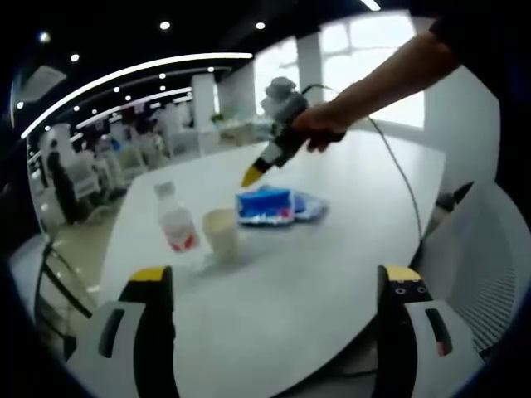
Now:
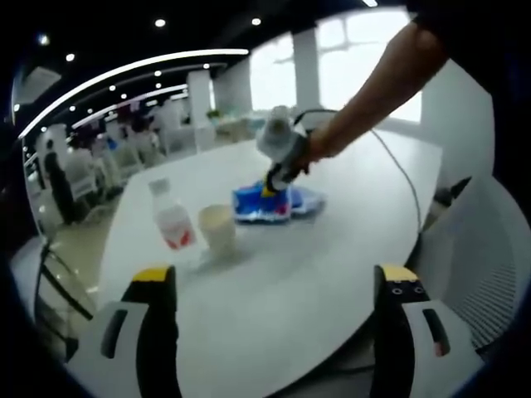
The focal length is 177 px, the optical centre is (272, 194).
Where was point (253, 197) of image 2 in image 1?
[257, 202]
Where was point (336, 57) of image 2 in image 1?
[340, 62]
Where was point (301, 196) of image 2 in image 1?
[304, 201]
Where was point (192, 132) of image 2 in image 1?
[196, 135]
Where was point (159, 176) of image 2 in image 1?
[165, 178]
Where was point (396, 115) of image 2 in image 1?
[401, 120]
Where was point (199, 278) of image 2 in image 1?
[202, 280]
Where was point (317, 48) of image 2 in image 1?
[321, 53]
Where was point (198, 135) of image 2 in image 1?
[202, 139]
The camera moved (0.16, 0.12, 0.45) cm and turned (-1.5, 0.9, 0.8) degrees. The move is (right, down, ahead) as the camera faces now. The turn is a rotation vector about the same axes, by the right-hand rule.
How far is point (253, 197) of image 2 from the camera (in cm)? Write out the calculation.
Match in image 1: (257, 202)
Lens distortion: small
With the camera's turn undone = (257, 202) rotated by (1.5, -0.9, -0.8) degrees = (254, 198)
Shift in x = 254 − 253 = 1 px, too small to triangulate
Estimated depth ≈ 41.6 cm
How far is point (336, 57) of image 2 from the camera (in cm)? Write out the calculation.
Match in image 1: (340, 62)
Lens distortion: too large to triangulate
Estimated depth ≈ 206.8 cm
